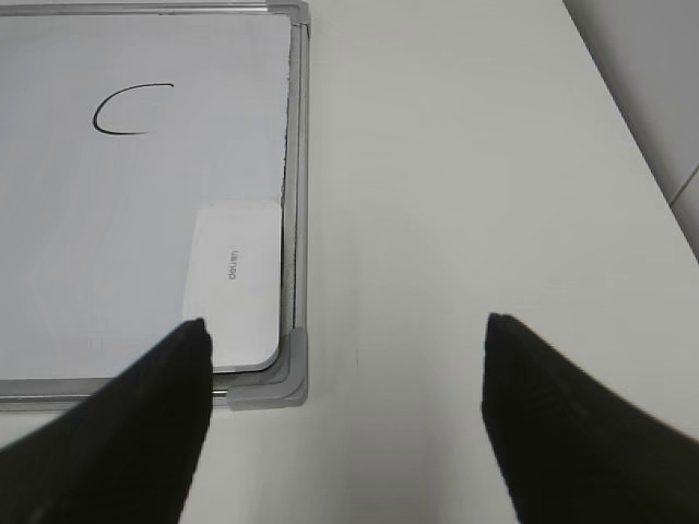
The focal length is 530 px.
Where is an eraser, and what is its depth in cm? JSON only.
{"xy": [236, 281], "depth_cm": 35.9}
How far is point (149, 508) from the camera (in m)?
0.085
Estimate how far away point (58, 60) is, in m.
0.531
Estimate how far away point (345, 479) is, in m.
0.305
